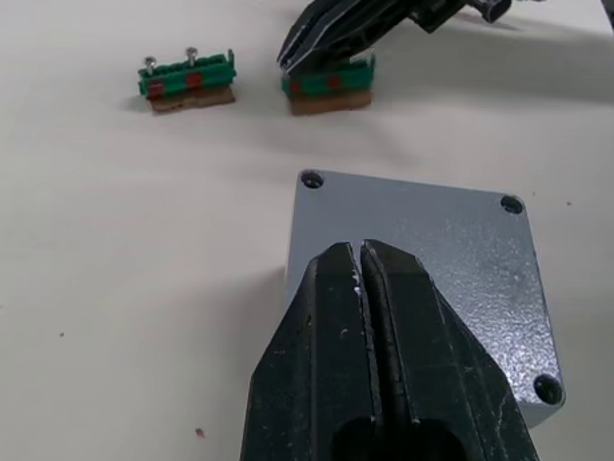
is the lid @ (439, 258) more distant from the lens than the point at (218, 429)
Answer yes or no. no
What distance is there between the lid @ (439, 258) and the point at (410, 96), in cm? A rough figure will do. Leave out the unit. 16
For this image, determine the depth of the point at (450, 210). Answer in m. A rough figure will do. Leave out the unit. 0.16
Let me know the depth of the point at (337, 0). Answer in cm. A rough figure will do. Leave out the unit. 25
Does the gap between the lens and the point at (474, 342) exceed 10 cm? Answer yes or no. no
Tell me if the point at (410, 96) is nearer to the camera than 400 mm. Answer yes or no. yes
